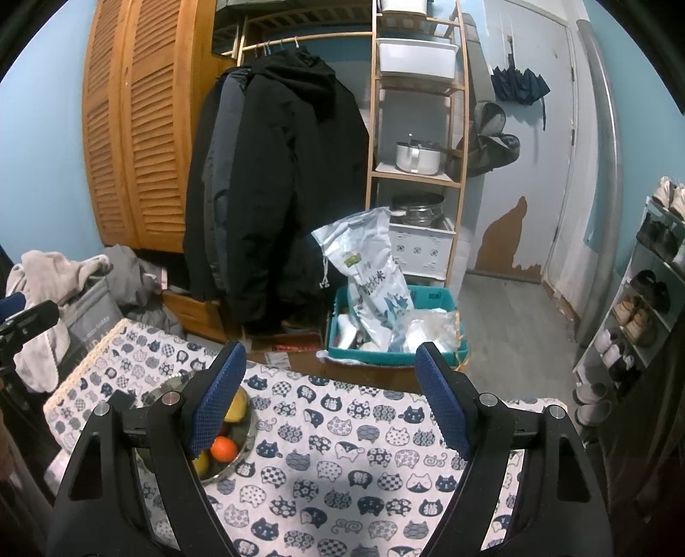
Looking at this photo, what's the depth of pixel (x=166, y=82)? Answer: 531 millimetres
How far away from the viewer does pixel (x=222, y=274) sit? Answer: 705 millimetres
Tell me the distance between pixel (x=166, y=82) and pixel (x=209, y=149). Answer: 325 millimetres
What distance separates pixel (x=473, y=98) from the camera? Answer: 607 millimetres
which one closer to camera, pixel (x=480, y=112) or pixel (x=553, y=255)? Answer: pixel (x=480, y=112)
